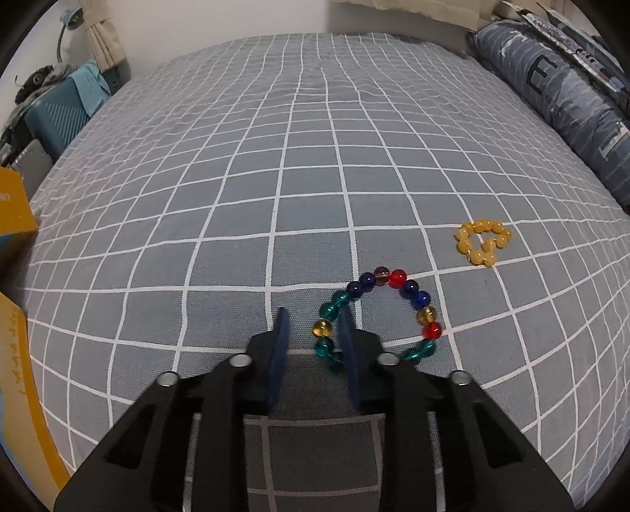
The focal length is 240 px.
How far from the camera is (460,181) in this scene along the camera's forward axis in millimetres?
187

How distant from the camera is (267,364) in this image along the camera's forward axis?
2.96 inches

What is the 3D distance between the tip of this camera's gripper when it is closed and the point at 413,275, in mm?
63

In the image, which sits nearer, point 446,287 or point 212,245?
point 446,287

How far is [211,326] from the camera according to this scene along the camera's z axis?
0.12m

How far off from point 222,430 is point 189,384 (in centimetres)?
2.7

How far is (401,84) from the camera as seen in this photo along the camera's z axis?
370 mm

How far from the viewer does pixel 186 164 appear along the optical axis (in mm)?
218

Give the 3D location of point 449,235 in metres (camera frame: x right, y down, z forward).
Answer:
(0.094, -0.016, 0.149)

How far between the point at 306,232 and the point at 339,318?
6.2cm

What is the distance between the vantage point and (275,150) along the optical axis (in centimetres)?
21.7

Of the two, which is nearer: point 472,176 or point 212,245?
point 212,245

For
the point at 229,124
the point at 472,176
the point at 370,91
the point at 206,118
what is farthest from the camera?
the point at 370,91

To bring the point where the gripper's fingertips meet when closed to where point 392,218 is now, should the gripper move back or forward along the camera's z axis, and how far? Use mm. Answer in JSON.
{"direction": "forward", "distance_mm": 28}

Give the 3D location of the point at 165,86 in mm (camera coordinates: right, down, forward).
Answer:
(-419, -490, 460)

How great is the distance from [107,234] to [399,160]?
284 mm

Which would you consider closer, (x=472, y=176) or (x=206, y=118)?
(x=472, y=176)

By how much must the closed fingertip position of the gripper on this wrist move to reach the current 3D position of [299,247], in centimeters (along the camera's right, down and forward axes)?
(-0.8, -4.1, 1.5)

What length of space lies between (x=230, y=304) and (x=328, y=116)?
0.26m

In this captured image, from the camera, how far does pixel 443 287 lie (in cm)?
12.6

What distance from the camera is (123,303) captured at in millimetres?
124

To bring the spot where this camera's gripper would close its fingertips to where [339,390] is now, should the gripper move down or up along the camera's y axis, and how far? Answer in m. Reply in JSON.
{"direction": "down", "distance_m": 0.025}

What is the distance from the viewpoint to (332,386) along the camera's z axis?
9.9 cm

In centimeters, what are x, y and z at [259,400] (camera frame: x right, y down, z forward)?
(-1.6, 4.2, 6.1)

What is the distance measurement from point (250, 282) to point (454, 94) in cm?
56.7

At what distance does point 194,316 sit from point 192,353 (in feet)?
0.07

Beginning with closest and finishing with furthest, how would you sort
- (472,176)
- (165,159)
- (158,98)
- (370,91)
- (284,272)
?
(284,272) < (472,176) < (165,159) < (370,91) < (158,98)
